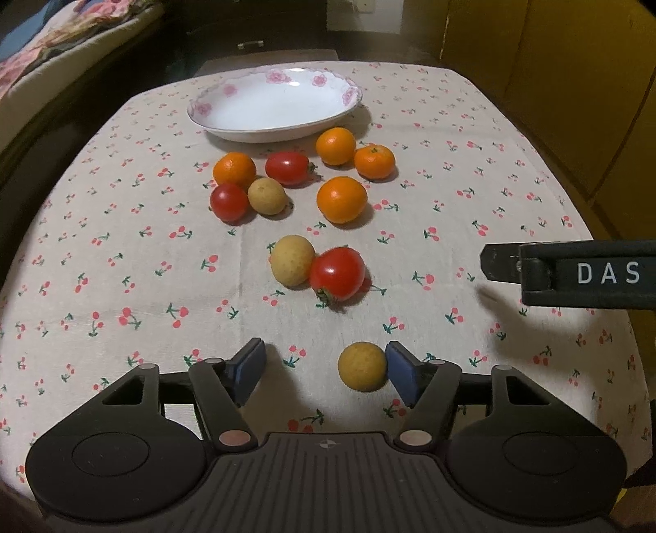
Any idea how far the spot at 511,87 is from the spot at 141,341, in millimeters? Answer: 1011 mm
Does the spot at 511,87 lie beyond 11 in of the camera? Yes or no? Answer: yes
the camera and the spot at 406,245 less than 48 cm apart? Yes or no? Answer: yes
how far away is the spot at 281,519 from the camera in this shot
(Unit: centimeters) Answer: 3.8 cm
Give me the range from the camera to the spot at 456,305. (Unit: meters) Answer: 0.184 m
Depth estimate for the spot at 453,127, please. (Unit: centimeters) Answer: 30.8 cm
